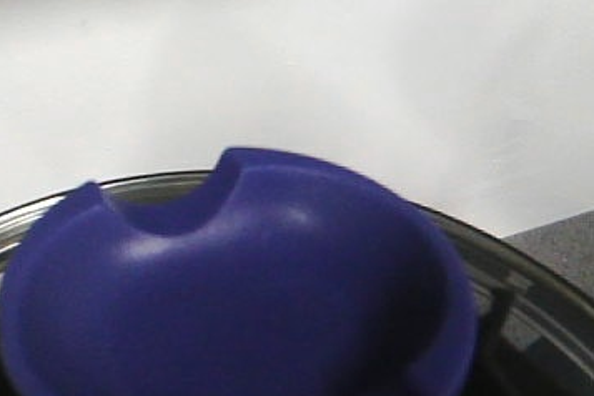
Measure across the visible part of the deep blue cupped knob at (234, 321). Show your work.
Actual span ≈ 5.9 cm
Endpoints: (5, 276), (469, 369)
Apparent span = √((469 - 5)² + (369 - 276)²) = 473 px
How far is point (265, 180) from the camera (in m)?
0.123
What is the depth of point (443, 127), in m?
0.511
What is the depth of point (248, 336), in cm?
11.5
